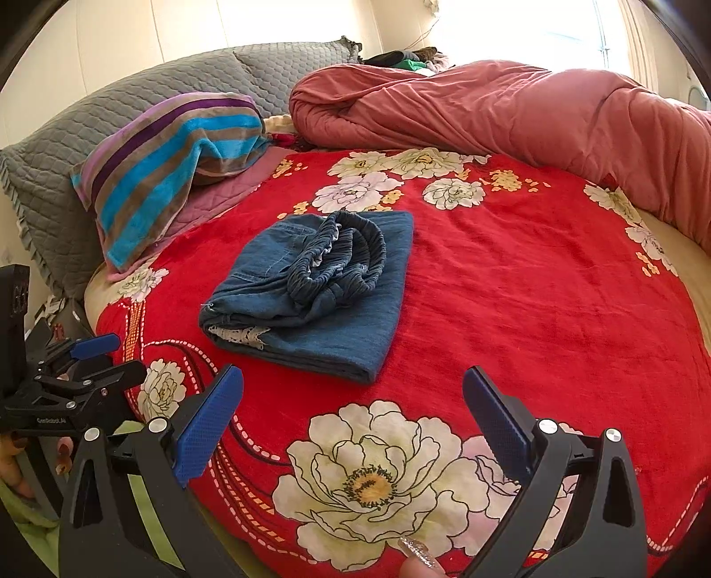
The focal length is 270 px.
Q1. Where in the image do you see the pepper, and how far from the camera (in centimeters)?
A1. Not in this picture.

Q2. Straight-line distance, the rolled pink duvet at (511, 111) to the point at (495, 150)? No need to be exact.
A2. 10 cm.

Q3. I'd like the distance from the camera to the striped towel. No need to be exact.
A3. 49 cm.

